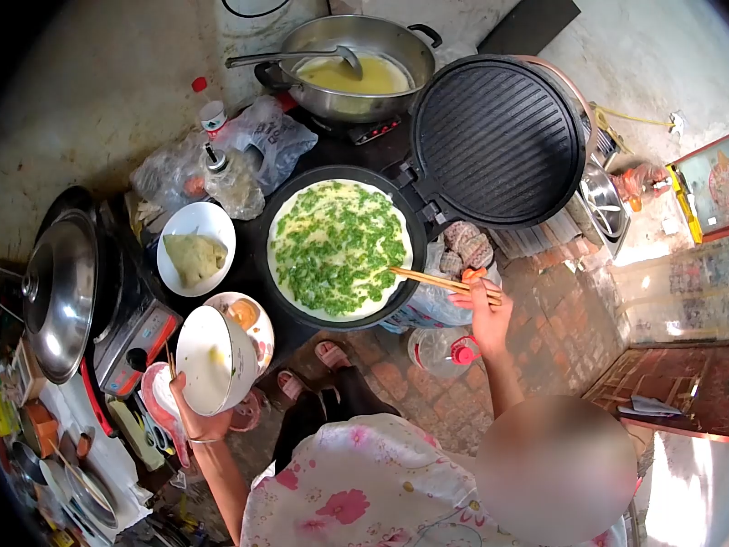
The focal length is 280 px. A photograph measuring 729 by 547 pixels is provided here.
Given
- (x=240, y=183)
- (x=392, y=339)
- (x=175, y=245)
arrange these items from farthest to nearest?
1. (x=392, y=339)
2. (x=175, y=245)
3. (x=240, y=183)

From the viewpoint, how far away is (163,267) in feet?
1.623

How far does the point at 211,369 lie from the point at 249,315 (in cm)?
16.6

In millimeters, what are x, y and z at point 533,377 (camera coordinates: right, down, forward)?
(1041, 646, 1424)

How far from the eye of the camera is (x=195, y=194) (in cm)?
52.1

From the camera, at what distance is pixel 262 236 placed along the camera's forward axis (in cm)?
52.8

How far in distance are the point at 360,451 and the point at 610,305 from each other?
251.4 cm

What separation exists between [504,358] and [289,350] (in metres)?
0.398

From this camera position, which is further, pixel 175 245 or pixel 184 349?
pixel 175 245

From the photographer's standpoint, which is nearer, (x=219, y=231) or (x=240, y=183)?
(x=240, y=183)

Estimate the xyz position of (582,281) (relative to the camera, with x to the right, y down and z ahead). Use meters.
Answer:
(1.678, 0.039, 1.684)

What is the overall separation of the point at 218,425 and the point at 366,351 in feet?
3.226

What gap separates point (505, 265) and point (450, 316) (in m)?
1.037

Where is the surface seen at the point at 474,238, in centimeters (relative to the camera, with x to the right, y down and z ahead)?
(28.5, -9.3, 68.9)

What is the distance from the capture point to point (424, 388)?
1295 mm

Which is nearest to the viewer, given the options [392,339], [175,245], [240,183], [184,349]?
[184,349]

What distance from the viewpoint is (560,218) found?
0.991 metres

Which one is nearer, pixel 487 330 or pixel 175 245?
pixel 487 330

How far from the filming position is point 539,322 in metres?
1.480

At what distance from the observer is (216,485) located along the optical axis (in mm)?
270

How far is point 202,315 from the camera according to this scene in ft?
1.152

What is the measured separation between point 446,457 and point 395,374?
1101mm

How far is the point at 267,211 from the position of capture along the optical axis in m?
0.522
